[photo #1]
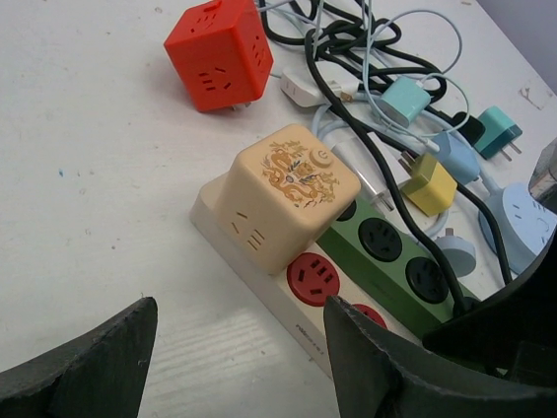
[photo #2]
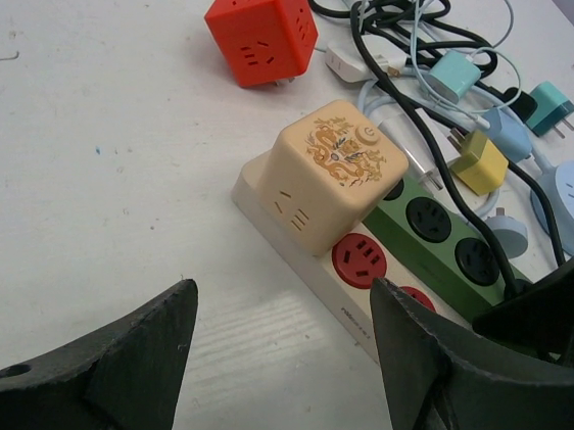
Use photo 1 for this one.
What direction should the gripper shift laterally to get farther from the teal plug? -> Left.
